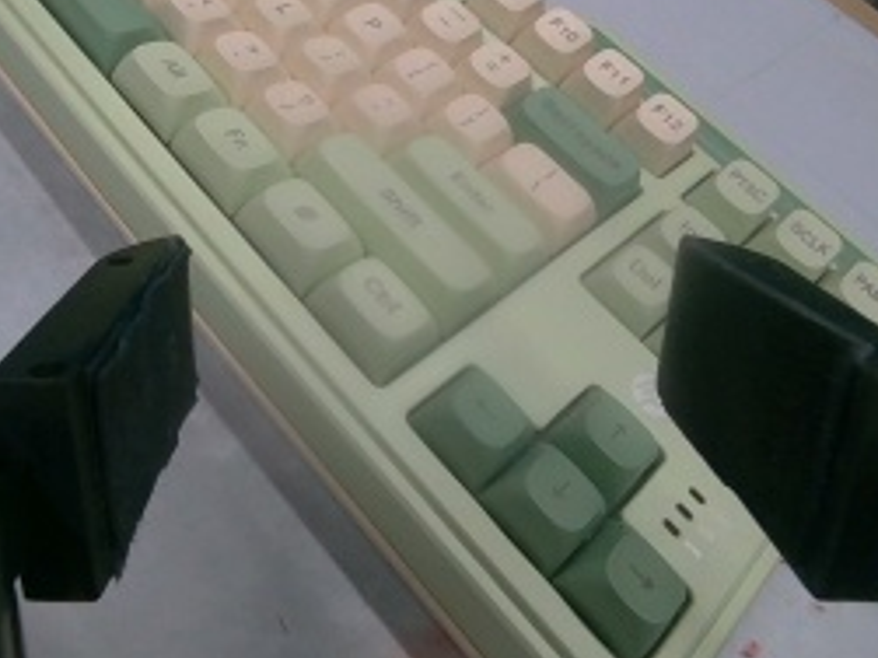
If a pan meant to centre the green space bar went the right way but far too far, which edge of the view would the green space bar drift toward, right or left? right
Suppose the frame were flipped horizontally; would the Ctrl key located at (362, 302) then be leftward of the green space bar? yes
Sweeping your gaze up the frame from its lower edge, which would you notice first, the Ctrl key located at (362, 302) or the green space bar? the Ctrl key
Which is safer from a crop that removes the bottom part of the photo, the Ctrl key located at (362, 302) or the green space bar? the green space bar
